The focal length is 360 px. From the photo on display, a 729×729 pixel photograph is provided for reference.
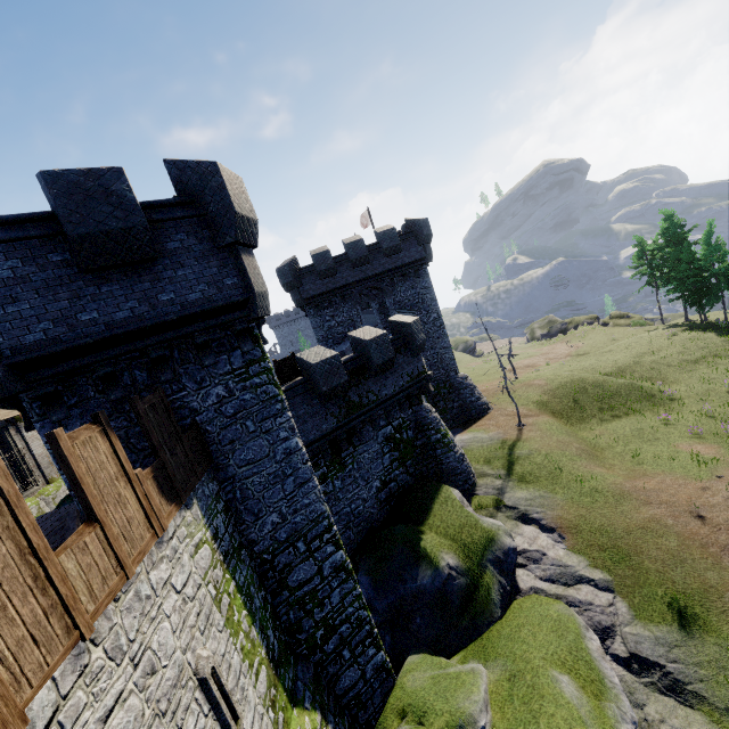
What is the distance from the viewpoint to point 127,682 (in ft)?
14.2

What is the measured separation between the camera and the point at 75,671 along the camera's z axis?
12.4ft

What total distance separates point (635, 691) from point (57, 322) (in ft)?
57.0

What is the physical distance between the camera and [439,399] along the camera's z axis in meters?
28.8

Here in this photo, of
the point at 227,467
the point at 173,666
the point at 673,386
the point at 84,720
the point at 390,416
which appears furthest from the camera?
the point at 673,386

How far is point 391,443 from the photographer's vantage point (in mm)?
18781

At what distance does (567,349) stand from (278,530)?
1982 inches

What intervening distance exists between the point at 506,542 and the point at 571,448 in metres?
8.88

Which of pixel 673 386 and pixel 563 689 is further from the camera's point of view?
pixel 673 386

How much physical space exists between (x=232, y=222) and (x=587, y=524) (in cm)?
1753

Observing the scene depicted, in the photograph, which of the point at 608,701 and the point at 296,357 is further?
the point at 296,357

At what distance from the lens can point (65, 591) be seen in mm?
3918

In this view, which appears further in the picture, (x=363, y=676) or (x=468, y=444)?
(x=468, y=444)

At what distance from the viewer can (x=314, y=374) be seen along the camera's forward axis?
1527 centimetres

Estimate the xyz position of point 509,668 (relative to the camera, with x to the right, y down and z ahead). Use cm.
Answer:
(419, 875, 1051)

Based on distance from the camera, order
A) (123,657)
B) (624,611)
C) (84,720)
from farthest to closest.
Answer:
(624,611)
(123,657)
(84,720)

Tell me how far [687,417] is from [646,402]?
2734 millimetres

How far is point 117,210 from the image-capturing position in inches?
284

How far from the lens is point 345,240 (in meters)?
26.6

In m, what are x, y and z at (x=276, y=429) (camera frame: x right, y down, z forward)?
(-2.39, 1.77, 9.86)

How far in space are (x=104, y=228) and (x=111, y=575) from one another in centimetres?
614

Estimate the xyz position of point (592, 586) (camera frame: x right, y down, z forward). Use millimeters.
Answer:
(8356, 8106, 13336)

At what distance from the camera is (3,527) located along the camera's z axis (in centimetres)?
358
